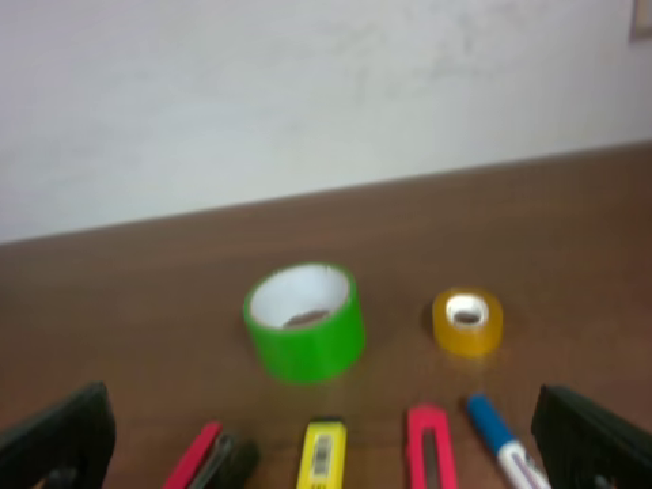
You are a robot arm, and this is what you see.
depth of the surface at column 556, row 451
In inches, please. The depth is 3.4 inches.
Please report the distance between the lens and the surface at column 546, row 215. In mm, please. It's about 464 millimeters away.
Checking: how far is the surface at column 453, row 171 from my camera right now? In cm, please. I'd estimate 60.5 centimeters.
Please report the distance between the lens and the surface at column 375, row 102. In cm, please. About 56.5 centimeters.
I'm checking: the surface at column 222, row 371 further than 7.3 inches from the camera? yes
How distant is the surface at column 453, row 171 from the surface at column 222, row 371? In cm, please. That's roughly 41.1 centimeters.
